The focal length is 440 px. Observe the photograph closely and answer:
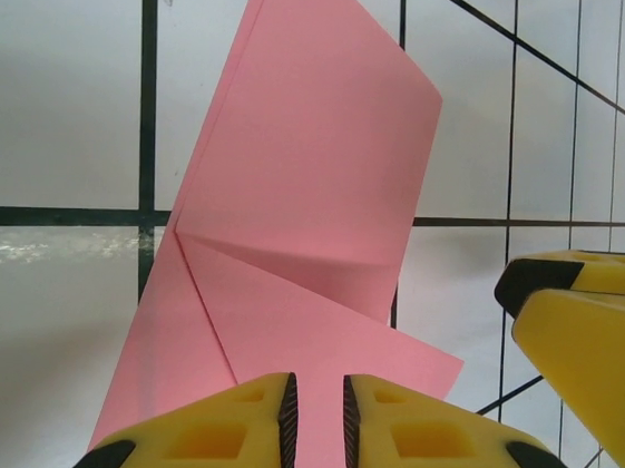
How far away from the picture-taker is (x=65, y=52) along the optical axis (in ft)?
0.31

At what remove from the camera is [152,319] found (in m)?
0.11

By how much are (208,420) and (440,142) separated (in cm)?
15.8

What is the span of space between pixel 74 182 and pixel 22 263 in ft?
0.07

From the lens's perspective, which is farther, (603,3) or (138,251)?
(603,3)

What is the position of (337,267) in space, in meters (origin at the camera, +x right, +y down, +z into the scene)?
(0.009, 0.012, 0.153)

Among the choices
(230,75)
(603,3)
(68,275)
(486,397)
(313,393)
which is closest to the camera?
(68,275)

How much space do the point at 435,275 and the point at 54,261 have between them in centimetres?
14.9

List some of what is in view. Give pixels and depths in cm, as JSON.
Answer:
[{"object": "paper", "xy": [304, 186], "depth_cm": 14.2}]

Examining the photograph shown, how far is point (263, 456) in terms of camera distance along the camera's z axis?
62mm

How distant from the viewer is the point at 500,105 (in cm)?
23.0

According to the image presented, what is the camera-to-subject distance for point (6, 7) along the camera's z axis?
0.09 metres

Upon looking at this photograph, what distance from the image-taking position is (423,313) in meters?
0.19

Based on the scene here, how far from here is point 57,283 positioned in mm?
96

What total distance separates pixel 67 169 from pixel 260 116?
5.5 cm

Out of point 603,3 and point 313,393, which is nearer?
point 313,393

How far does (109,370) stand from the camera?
104 mm

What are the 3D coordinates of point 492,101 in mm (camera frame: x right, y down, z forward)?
(92, -67, 223)
